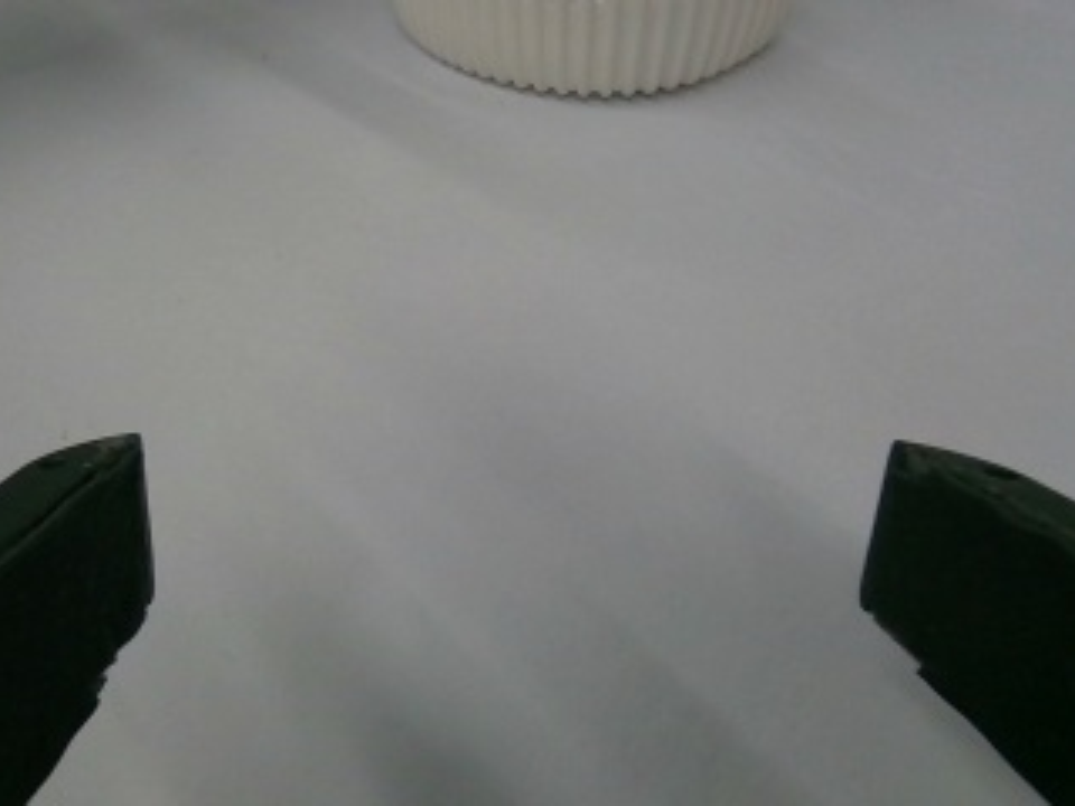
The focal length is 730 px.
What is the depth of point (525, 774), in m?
0.116
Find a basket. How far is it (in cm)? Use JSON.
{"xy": [592, 45], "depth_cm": 22.3}
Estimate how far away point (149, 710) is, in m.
0.130
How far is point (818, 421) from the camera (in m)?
0.152
